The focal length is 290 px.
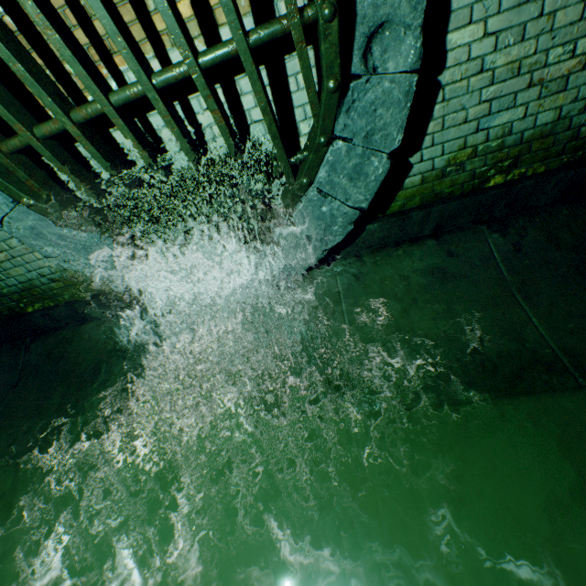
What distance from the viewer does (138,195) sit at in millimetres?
2299

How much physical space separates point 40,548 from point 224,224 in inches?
109

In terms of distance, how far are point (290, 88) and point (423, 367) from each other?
214cm

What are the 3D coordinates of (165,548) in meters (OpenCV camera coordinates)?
(-0.79, 1.59, 1.82)

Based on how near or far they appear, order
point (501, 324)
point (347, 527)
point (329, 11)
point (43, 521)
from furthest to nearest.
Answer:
point (43, 521) > point (501, 324) > point (347, 527) > point (329, 11)

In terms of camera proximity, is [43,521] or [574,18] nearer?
[574,18]

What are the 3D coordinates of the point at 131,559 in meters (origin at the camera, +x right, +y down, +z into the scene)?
(-1.01, 1.67, 1.83)

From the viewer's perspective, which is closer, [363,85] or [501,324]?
[363,85]

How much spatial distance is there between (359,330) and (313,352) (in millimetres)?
413

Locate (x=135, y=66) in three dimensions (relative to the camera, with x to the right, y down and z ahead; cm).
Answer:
(-87, -125, 162)

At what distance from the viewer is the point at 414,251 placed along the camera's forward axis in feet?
8.29

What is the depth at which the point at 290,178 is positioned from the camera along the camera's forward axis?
7.27ft

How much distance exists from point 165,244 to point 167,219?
219 millimetres

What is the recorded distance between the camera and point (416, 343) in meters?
2.17

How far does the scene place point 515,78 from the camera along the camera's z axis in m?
1.96

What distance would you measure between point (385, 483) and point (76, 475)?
247 centimetres

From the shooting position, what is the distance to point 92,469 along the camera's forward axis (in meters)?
2.42

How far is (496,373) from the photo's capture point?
1.86 metres

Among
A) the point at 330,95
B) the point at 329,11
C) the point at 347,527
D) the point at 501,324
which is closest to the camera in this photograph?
the point at 329,11

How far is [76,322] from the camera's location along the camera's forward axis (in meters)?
3.43

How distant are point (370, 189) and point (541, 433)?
1.84 meters

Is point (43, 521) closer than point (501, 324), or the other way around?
point (501, 324)

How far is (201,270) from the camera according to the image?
2670 mm
